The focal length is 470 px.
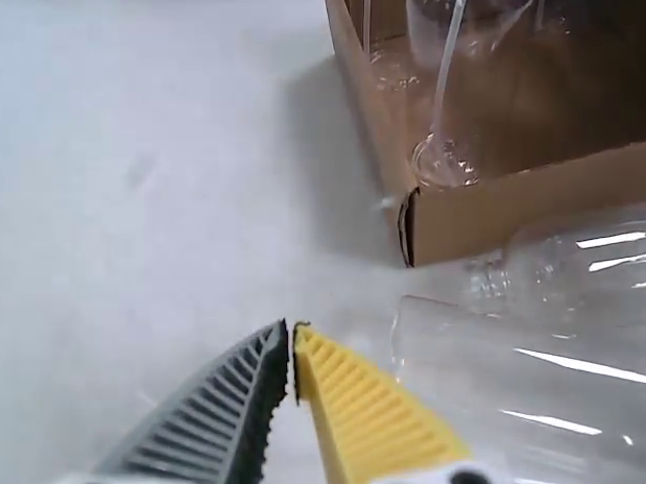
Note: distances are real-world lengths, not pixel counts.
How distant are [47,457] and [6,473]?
26mm

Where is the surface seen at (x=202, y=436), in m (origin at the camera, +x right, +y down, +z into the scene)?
(-0.022, 0.036, 0.087)

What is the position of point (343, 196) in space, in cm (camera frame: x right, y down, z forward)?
(1.2, -2.5, 26.4)

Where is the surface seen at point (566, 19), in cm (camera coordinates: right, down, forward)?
(15.3, -14.1, 30.0)

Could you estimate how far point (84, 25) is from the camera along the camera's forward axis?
0.413 m

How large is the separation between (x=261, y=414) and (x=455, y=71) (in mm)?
256

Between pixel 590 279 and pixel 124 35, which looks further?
pixel 124 35

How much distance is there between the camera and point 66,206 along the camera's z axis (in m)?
0.302

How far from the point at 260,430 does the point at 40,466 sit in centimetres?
17.1

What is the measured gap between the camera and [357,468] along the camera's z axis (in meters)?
0.083

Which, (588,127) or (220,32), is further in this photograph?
(220,32)

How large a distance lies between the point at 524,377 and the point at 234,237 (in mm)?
162

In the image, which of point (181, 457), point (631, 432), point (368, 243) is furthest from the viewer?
point (368, 243)

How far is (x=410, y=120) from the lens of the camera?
27.8cm

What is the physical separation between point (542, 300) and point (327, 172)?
0.134m

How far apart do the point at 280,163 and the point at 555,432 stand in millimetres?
199

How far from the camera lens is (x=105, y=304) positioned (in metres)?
0.256

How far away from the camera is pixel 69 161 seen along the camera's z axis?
32.4cm

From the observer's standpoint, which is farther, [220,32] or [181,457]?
[220,32]

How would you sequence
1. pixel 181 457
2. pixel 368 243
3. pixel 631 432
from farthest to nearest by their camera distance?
pixel 368 243, pixel 631 432, pixel 181 457

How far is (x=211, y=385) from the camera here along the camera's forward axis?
0.102 meters

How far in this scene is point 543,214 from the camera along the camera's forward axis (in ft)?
0.700

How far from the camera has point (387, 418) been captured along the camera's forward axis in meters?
0.096
